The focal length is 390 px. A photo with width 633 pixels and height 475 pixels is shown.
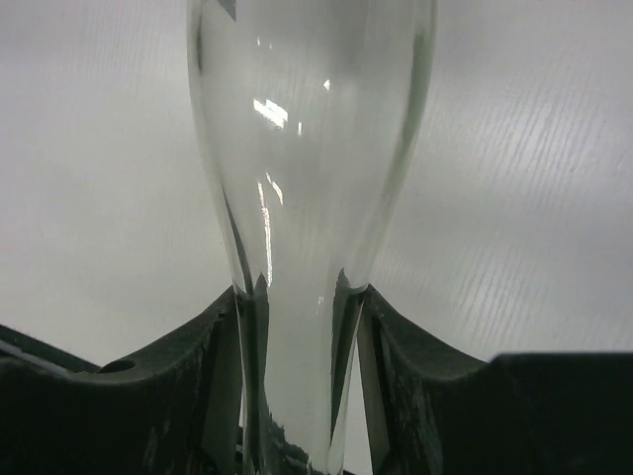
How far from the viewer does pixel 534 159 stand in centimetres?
21.2

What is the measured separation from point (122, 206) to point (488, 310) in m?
0.260

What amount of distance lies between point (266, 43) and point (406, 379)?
0.651 ft

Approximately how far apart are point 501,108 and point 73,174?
0.970 ft

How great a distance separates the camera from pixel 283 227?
0.672ft

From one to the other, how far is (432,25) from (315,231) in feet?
0.426

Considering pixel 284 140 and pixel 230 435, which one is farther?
pixel 284 140

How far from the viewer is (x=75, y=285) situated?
0.309 metres

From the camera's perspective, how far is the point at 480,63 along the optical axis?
0.210m

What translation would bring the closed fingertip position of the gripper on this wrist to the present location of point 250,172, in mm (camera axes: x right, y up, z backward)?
(-32, 56, -64)

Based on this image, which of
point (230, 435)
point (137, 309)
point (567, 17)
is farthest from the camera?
point (137, 309)

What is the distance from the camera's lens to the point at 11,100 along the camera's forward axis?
0.951 feet

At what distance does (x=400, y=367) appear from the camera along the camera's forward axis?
0.234 ft

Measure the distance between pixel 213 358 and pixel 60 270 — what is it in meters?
0.281

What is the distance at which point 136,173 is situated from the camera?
27.5cm

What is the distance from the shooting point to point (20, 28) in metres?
0.276

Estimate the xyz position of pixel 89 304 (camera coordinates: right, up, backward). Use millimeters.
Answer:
(-184, -52, -309)

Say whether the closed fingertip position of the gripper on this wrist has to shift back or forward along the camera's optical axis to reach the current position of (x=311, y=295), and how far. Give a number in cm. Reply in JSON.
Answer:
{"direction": "forward", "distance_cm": 5.5}

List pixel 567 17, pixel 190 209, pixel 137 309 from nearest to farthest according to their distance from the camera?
pixel 567 17
pixel 190 209
pixel 137 309

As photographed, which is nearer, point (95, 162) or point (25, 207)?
point (95, 162)

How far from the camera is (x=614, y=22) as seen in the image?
19.2cm

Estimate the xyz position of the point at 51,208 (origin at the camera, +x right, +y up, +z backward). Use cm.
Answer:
(-20.8, 2.4, -29.9)

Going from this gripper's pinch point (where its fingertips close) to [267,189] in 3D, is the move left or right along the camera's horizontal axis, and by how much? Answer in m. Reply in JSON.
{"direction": "left", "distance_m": 0.022}

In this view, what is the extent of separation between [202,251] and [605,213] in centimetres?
24.8

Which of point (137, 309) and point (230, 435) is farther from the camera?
point (137, 309)

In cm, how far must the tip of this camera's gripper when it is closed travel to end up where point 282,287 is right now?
6.0

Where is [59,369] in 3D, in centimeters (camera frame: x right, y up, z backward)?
(-22.2, -11.1, -32.9)
